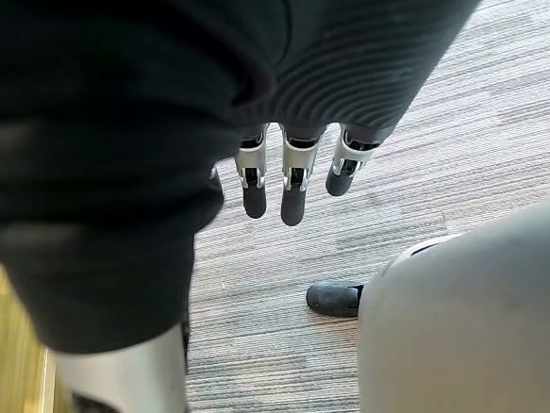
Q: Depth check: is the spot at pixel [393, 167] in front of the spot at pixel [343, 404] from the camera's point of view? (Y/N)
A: N
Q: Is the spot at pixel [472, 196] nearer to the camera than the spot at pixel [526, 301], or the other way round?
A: the spot at pixel [526, 301]
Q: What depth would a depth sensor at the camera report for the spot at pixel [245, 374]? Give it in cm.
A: 53.7 cm
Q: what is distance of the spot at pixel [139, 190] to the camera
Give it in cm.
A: 4.7 cm
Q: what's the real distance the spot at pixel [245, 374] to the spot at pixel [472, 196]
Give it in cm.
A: 54.1 cm
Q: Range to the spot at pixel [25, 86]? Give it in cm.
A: 3.5 cm
